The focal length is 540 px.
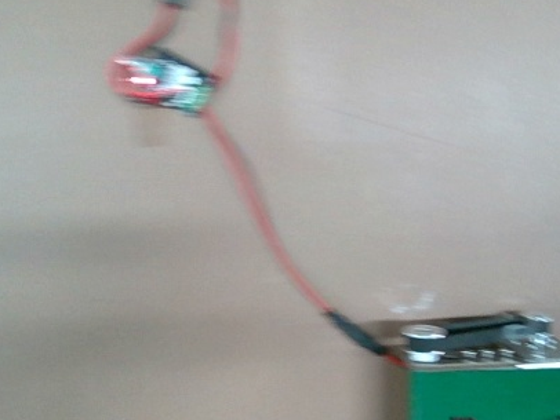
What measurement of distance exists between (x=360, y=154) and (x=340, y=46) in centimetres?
8.6

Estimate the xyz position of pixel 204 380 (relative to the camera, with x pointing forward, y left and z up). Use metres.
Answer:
(0.444, 0.062, -0.142)

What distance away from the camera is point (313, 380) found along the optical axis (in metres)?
0.444

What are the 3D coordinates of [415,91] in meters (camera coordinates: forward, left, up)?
(0.423, -0.109, 0.095)

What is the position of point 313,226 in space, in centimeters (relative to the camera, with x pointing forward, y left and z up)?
(43.3, -2.8, -1.4)

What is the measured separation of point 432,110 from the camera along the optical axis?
42.4 cm

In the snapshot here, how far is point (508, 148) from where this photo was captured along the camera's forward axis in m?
0.426

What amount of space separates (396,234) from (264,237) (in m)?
0.108

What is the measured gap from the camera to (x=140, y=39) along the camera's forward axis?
420 mm

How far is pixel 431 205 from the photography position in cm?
43.1

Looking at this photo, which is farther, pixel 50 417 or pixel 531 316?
pixel 50 417

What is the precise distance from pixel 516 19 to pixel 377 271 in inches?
9.14

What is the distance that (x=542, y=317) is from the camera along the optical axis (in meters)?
0.407

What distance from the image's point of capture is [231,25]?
419 mm

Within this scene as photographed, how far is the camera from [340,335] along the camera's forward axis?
0.440 m

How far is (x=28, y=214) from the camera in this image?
0.432 metres

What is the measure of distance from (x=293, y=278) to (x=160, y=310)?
0.361 ft

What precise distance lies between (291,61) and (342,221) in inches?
5.20

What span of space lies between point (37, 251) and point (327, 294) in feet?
0.759

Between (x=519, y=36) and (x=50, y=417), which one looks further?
(x=50, y=417)
